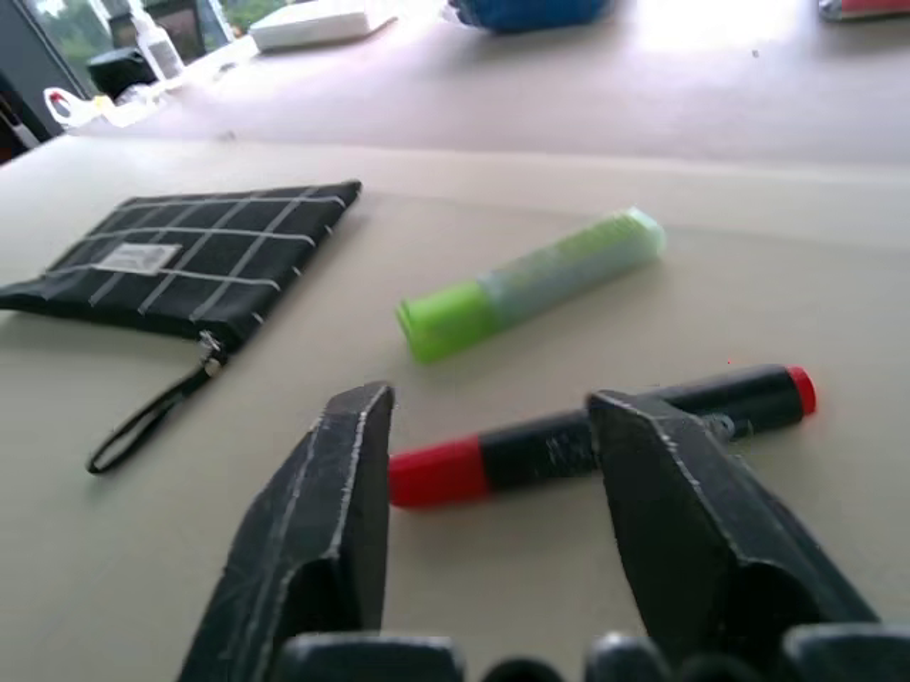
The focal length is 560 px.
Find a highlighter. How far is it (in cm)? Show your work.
Position in the image: (533, 283)
Endpoints: (406, 337), (663, 230)
Size in pixels = sqrt((663 - 406)**2 + (337 - 230)**2) = 278 px
Actual size ~ 10.7 cm
Depth = focal length * actual size / size in pixels = 560 * 10.7 / 278 = 21.6 cm
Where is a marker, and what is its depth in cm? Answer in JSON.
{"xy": [548, 449], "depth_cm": 16.2}
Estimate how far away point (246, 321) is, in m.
0.255
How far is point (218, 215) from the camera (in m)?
0.339
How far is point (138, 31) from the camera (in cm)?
69.1
